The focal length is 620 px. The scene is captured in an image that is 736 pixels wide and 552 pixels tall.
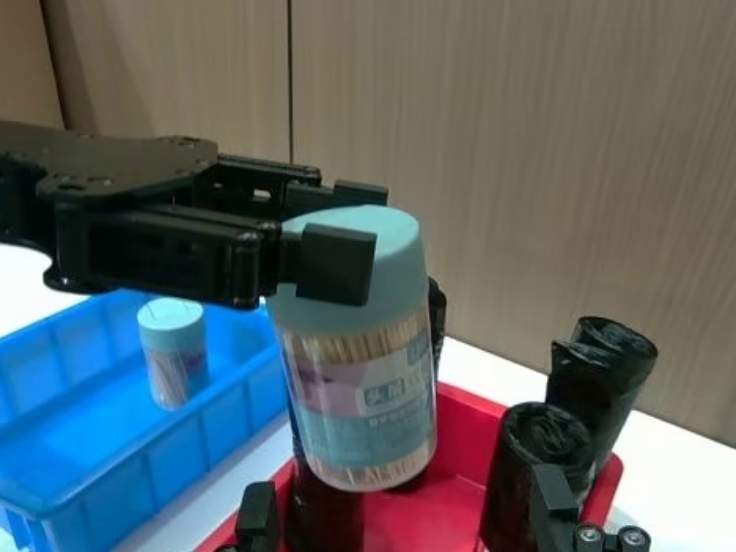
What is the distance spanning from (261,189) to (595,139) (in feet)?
1.15

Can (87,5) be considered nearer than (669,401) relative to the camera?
No

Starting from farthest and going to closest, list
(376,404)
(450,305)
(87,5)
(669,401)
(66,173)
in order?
(87,5)
(450,305)
(669,401)
(376,404)
(66,173)

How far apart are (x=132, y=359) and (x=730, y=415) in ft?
1.69

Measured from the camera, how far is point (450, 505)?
427mm

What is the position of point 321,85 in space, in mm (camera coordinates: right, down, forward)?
(-45, -186, 614)

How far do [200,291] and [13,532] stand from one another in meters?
0.32

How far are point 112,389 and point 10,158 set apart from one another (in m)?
0.41

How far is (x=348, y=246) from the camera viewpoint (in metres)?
0.15

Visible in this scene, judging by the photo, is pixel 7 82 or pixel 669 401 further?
pixel 7 82

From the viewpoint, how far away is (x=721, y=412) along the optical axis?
497mm

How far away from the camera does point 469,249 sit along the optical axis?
0.58 metres

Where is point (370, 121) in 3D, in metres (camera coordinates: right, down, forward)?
(0.003, -0.146, 0.596)

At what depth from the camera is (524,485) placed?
0.831ft

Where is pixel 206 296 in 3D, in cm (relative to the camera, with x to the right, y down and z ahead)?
(-3.7, 0.5, 14.5)

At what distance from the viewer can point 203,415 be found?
0.42 meters

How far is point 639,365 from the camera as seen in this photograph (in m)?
0.32

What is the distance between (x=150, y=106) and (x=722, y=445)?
2.345ft

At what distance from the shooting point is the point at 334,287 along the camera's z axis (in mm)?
154

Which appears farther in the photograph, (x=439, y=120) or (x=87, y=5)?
(x=87, y=5)

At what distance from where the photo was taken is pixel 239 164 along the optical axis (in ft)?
0.71

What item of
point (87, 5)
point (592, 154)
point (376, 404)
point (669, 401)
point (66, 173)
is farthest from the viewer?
point (87, 5)

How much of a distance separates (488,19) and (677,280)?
0.26m
